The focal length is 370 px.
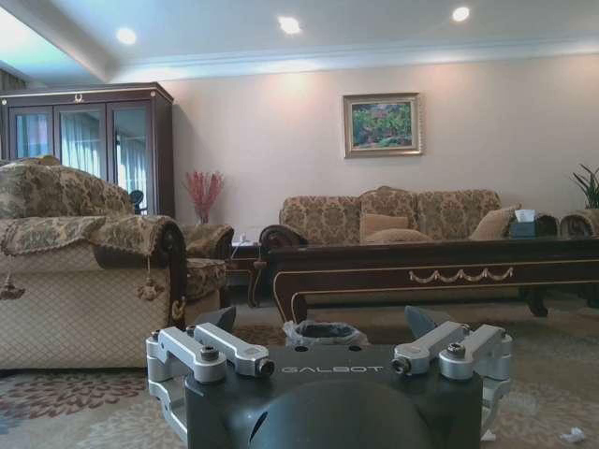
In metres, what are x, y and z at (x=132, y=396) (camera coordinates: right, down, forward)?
(-0.623, 0.620, 1.358)

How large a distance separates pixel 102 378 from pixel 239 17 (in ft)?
10.112

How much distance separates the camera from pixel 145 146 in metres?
3.529

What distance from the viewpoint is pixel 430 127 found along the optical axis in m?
3.812

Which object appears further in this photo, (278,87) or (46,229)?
(278,87)

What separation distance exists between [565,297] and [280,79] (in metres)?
3.296

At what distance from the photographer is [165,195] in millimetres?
3659

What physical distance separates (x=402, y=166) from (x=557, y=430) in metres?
3.076

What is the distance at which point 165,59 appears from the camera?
12.926 feet

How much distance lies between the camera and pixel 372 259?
5.406 feet

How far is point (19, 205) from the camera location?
156.0 centimetres

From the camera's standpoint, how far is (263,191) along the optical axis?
3.873 meters

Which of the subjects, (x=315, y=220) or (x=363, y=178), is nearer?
(x=315, y=220)

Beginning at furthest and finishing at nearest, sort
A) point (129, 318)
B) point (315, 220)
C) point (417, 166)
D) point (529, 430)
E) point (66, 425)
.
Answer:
point (417, 166), point (315, 220), point (129, 318), point (66, 425), point (529, 430)

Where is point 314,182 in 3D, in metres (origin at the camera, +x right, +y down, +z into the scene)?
(0.150, -0.483, 3.853)

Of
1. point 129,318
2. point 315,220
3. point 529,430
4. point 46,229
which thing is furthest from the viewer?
point 315,220

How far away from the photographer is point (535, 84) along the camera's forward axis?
3773 mm

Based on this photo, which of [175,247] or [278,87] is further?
[278,87]

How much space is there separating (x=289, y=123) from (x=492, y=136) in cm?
210.5

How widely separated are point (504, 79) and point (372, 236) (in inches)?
91.98

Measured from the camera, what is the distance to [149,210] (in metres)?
3.416

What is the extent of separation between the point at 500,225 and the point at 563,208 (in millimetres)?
1250

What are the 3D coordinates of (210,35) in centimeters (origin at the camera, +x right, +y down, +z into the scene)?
(-87.6, -188.3, 355.0)
